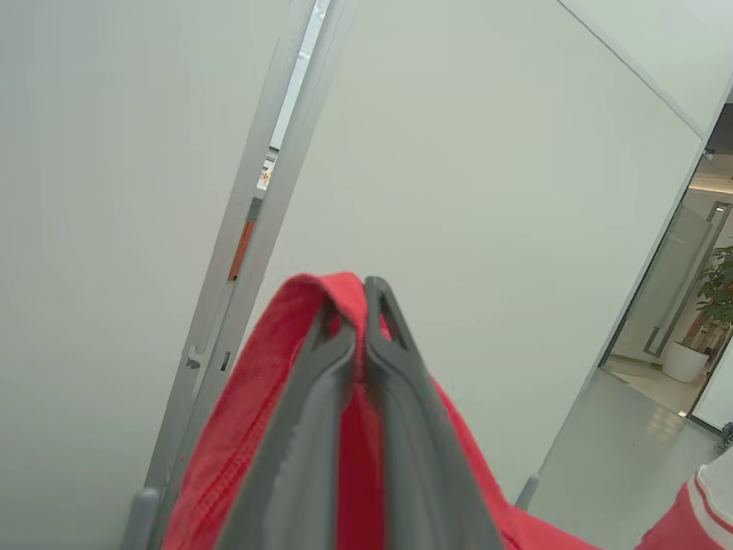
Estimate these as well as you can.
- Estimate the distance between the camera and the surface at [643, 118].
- Approximately 865 millimetres
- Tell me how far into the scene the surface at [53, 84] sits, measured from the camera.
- Approximately 429 millimetres
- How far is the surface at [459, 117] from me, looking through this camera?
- Approximately 668 millimetres
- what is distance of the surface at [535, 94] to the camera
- Approximately 721 millimetres
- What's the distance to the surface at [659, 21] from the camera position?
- Approximately 777 millimetres
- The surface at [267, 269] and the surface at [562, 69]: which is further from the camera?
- The surface at [562, 69]
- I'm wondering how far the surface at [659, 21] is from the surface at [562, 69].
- Approximately 249 millimetres
